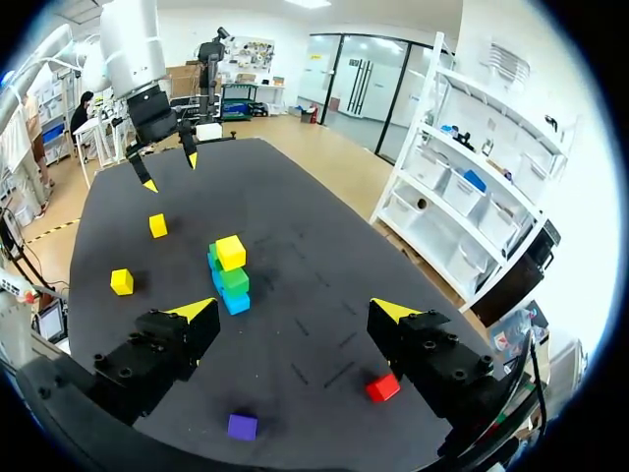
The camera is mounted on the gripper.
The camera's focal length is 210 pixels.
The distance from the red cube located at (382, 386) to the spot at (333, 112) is 423 centimetres.
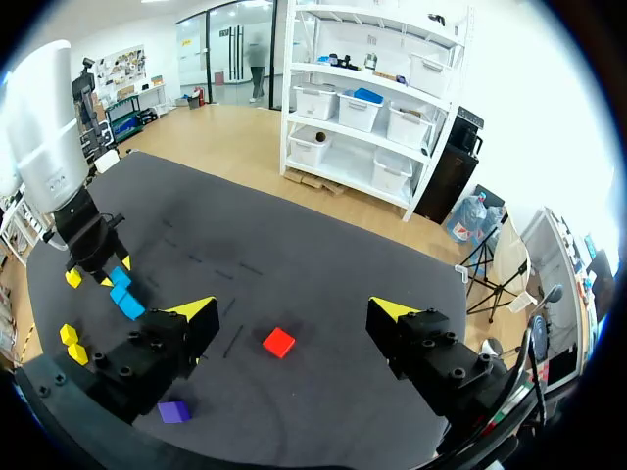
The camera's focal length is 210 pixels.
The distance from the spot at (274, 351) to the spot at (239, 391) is 8 centimetres.
